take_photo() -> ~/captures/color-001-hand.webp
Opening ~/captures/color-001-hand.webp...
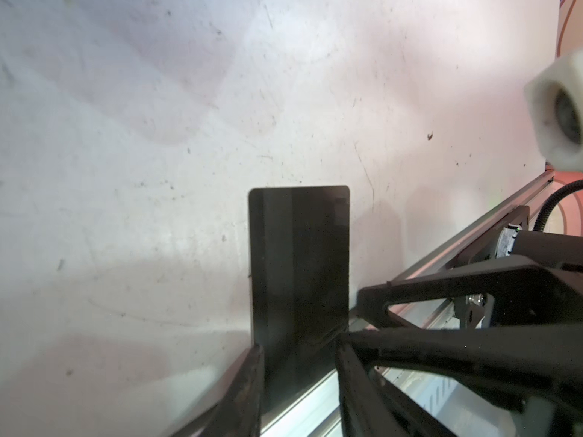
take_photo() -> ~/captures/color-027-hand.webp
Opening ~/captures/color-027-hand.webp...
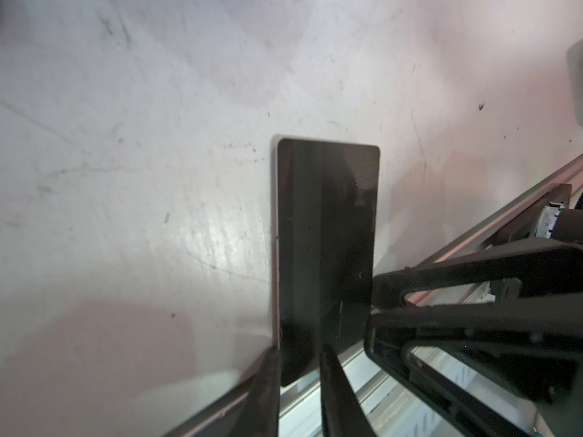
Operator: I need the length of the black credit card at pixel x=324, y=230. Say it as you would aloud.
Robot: Three inches.
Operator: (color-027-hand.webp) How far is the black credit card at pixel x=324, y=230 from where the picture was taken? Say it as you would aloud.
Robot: Four inches.
